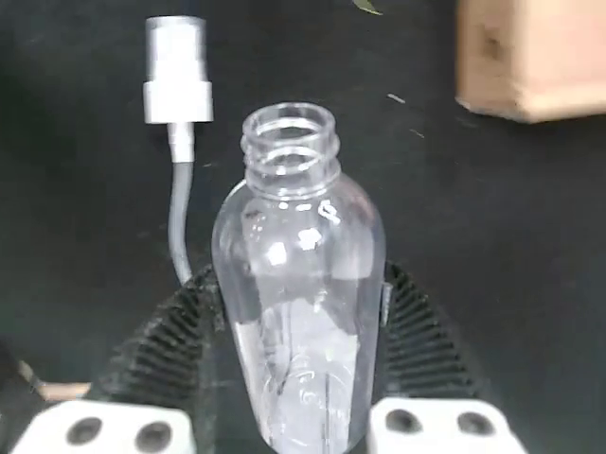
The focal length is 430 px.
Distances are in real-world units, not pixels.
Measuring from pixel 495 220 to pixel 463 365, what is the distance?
153 mm

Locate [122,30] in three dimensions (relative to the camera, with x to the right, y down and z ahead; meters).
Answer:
(-0.076, -0.083, 0.187)

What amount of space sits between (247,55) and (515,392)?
0.24 m

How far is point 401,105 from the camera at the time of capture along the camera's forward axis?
0.668 feet

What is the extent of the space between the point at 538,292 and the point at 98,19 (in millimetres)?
257

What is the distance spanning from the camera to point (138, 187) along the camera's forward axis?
0.682 feet

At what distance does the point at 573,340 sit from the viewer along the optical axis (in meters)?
0.25

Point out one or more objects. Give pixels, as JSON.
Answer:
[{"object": "clear bottle", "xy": [298, 274]}]

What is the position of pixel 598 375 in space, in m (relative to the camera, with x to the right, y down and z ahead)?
(0.180, 0.091, 0.256)

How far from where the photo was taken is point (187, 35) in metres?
0.19

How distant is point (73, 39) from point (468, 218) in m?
0.20

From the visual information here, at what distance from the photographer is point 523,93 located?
0.15 meters

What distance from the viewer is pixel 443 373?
0.293 ft

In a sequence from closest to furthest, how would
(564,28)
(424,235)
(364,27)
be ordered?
1. (564,28)
2. (364,27)
3. (424,235)

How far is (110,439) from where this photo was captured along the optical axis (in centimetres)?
7.3

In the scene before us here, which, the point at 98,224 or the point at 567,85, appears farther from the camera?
the point at 98,224

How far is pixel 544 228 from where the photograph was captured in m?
0.23

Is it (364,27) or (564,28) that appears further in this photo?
(364,27)
